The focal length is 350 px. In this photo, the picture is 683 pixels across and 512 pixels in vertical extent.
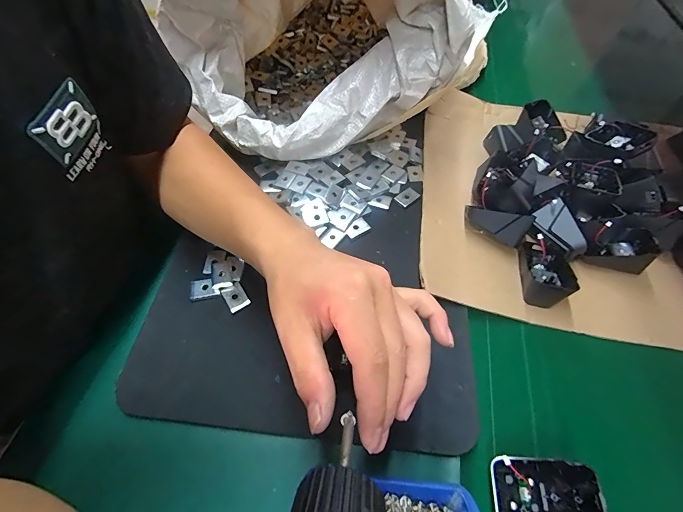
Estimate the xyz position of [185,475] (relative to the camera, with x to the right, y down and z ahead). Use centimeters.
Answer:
(-11.7, 16.3, 26.7)

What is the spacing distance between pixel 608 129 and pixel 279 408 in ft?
1.72

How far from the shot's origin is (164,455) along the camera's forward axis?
27.7 cm

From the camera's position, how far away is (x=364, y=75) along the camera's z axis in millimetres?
395

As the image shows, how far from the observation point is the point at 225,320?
1.082 feet

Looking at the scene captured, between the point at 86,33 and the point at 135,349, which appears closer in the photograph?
the point at 86,33

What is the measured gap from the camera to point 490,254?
38.2cm

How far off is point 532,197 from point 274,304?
31.4 cm

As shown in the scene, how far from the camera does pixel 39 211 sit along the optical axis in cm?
20.6

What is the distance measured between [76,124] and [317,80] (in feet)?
1.30

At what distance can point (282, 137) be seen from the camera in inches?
15.48

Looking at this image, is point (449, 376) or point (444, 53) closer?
point (449, 376)

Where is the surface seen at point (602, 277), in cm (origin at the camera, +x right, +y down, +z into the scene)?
(28.6, 2.2, 38.3)

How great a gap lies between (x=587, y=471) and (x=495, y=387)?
0.09 m

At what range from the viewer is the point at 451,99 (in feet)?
1.70

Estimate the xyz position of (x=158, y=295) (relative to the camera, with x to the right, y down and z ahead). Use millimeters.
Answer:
(-179, 38, 342)

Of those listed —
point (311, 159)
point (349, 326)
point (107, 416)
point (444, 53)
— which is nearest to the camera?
point (349, 326)

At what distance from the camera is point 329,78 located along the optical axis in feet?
1.75

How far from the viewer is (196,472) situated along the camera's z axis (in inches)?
10.65

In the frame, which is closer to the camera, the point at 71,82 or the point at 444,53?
the point at 71,82

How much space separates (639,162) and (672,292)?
17.8 cm

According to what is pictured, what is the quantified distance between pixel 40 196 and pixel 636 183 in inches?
21.53

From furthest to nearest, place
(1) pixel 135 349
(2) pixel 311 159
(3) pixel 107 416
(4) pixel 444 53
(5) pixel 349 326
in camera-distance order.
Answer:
(2) pixel 311 159 > (4) pixel 444 53 > (1) pixel 135 349 > (3) pixel 107 416 > (5) pixel 349 326
